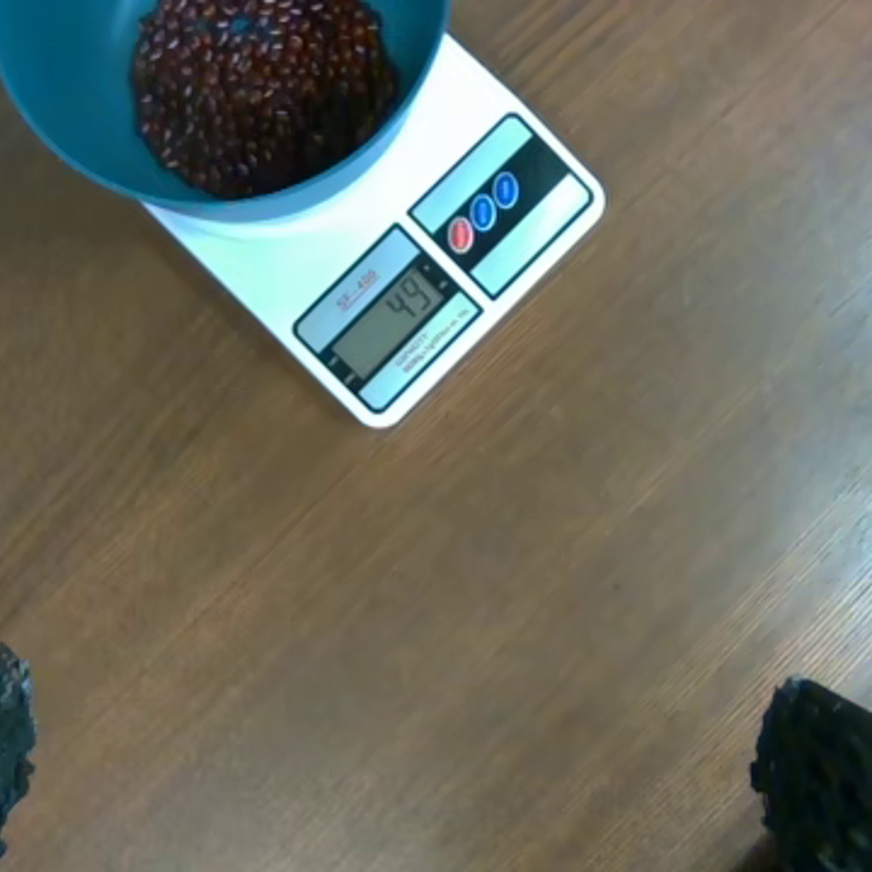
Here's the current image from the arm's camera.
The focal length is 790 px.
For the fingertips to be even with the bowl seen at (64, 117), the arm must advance 25cm.
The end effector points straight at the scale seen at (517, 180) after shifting 5cm to the right and 2cm up.
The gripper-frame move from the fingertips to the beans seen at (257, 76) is 7cm to the left, 6cm up and 30cm forward.
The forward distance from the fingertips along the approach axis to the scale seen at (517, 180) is 30cm.
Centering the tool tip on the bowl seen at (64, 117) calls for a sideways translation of 13cm to the left.
